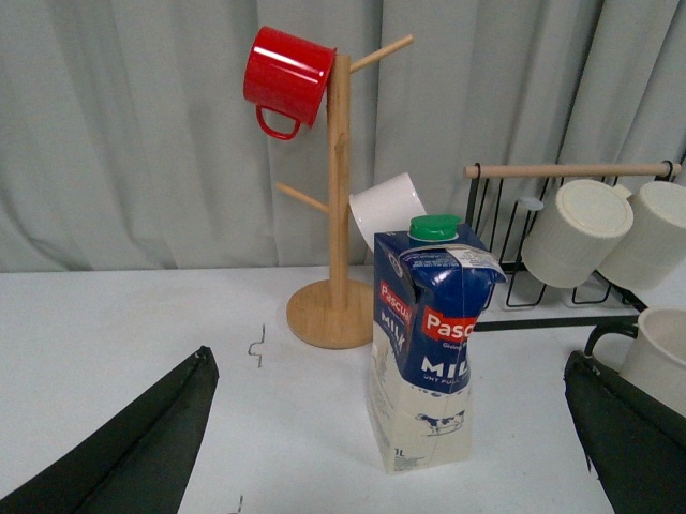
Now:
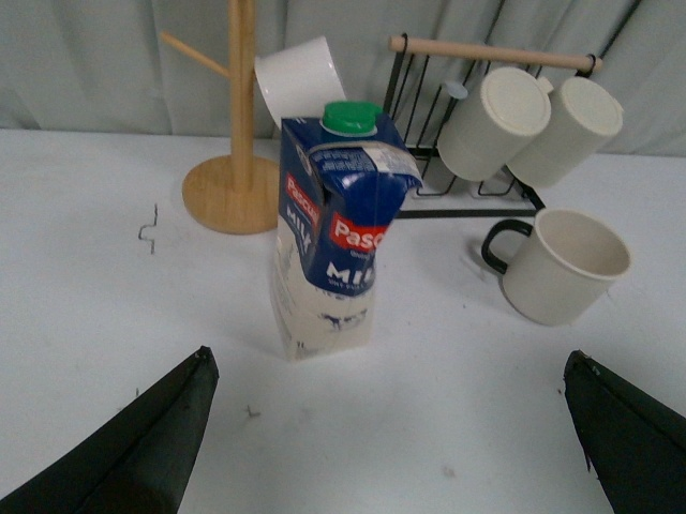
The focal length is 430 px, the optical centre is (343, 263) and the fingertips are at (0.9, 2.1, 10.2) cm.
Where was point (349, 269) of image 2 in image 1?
[443, 362]
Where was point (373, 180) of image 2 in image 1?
[458, 275]
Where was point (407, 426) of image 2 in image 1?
out of view
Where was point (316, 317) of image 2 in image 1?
[414, 418]
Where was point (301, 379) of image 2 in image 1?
[402, 493]
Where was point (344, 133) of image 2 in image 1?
[429, 239]
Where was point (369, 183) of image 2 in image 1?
[455, 277]
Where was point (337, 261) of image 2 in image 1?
[430, 355]
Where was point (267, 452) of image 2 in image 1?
out of view
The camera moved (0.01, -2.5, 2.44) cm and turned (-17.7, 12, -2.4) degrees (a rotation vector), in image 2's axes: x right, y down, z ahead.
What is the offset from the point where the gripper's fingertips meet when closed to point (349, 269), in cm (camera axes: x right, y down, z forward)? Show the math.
In image 1: (443, 362)
Lens distortion: small
With the camera's turn undone = (443, 362) rotated by (17.7, -12, 2.4) degrees = (348, 228)
Disparity in y = 228 - 269 = -41 px
Pixels from centre = 228 - 263 = -35 px
Depth = (focal length * move down - pixels from centre * move ahead) / disparity = (430 * (-2.5) - (-35) * 2.44) / (-41) = (-1075 - (-85.4)) / (-41) = -989.6 / (-41) = 24.1 cm
Right of the camera = (x - centre x) * depth / focal length = (349 - 343) * 24.1 / 430 = 0.3 cm
Down from the camera = (y - centre y) * depth / focal length = (269 - 263) * 24.1 / 430 = 0.3 cm
Offset = (right, down, depth) - fingertips = (0.3, 0.3, 24.1) - (0.9, 2.1, 10.2) = (-0.6, -1.8, 13.9) cm
Between the fingers? no
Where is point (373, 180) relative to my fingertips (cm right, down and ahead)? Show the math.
In image 1: (458, 275)
Lens distortion: small
With the camera's turn undone = (458, 275) rotated by (17.7, -12, 2.4) degrees = (369, 143)
Disparity in y = 143 - 180 = -37 px
Pixels from centre = 143 - 263 = -120 px
Depth = (focal length * move down - pixels from centre * move ahead) / disparity = (430 * (-2.5) - (-120) * 2.44) / (-37) = (-1075 - (-292.8)) / (-37) = -782.2 / (-37) = 21.1 cm
Right of the camera = (x - centre x) * depth / focal length = (373 - 343) * 21.1 / 430 = 1.5 cm
Down from the camera = (y - centre y) * depth / focal length = (180 - 263) * 21.1 / 430 = -4.1 cm
Offset = (right, down, depth) - fingertips = (1.5, -4.1, 21.1) - (0.9, 2.1, 10.2) = (0.6, -6.2, 10.9) cm
Between the fingers? no
